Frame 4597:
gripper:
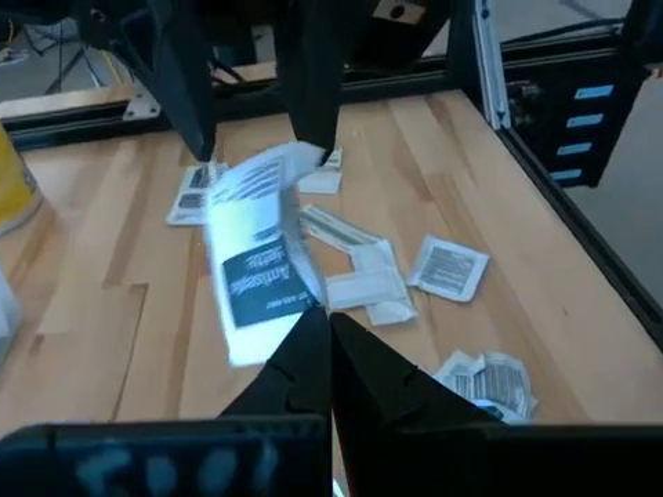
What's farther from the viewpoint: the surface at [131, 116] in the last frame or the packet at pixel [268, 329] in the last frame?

the surface at [131, 116] in the last frame

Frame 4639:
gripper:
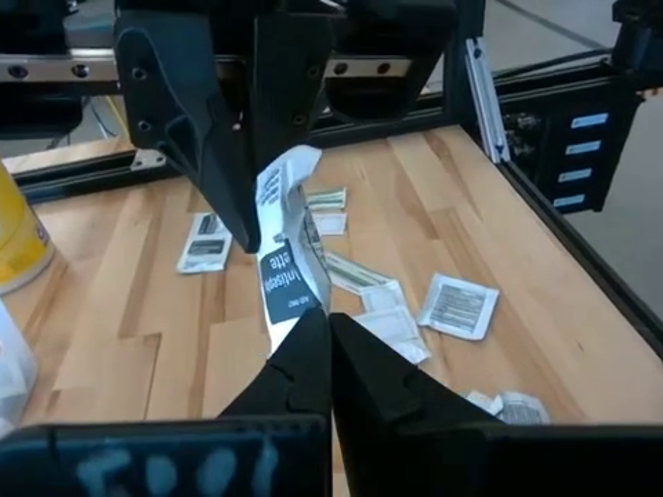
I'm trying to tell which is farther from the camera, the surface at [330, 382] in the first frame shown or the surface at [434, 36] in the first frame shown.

the surface at [434, 36] in the first frame shown

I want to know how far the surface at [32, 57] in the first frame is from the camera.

342 centimetres

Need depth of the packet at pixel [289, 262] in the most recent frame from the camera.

12 centimetres

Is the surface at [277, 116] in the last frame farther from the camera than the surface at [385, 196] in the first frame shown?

no

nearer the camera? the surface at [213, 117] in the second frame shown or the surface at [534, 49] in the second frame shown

the surface at [213, 117] in the second frame shown

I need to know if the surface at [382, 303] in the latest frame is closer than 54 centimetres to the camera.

yes

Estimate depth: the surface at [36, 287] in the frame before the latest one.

38 centimetres

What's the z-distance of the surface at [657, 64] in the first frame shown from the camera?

61 centimetres

